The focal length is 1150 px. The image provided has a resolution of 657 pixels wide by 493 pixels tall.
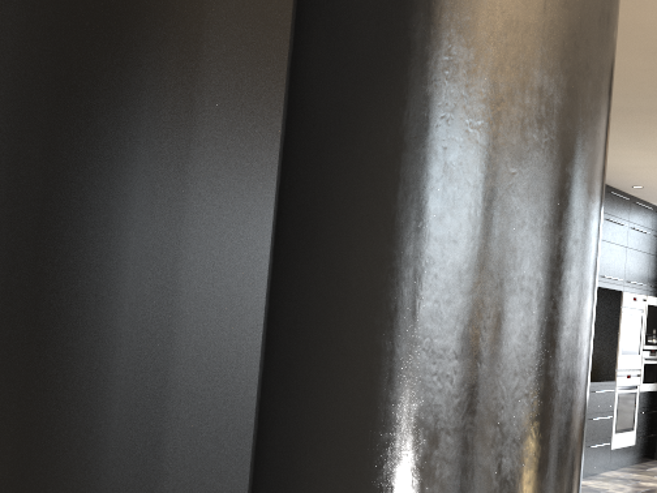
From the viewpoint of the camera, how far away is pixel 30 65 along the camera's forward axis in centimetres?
135

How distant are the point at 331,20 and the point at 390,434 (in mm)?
638

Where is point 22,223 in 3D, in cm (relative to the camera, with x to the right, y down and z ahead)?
(-35, -3, 136)

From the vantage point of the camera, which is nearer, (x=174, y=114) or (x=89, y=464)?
(x=89, y=464)

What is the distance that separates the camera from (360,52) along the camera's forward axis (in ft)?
5.70

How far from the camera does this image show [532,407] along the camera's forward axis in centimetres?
170

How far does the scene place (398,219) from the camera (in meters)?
1.69

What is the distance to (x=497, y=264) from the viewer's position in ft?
5.52

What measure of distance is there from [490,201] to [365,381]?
32cm

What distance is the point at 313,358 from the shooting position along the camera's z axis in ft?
5.70

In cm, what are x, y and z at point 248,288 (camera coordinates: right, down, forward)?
(-16, 9, 239)

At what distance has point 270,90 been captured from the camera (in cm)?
245

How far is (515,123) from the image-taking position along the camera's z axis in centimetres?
169

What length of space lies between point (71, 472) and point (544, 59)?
896 millimetres

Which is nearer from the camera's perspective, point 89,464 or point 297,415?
point 89,464

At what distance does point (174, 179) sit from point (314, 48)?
309 millimetres

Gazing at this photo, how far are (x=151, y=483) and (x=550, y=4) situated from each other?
3.23 ft

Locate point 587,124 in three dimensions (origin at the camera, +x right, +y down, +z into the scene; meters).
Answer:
(0.40, -0.19, 1.77)

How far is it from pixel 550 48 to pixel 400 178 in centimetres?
30

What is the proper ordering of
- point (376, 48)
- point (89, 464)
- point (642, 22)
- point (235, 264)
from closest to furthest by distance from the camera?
1. point (89, 464)
2. point (376, 48)
3. point (235, 264)
4. point (642, 22)

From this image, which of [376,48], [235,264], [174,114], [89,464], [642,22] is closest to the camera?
[89,464]

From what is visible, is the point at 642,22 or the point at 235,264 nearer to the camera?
the point at 235,264

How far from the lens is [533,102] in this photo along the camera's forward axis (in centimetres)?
171
